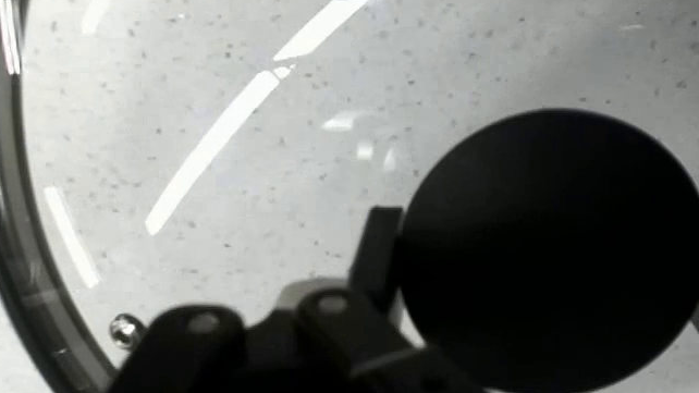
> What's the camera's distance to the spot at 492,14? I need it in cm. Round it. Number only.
29
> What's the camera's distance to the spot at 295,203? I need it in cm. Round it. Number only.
33
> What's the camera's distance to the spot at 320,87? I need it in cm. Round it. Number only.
31
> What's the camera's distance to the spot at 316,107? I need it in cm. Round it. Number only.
31
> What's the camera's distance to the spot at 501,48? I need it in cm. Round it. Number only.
30
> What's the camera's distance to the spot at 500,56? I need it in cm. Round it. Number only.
30
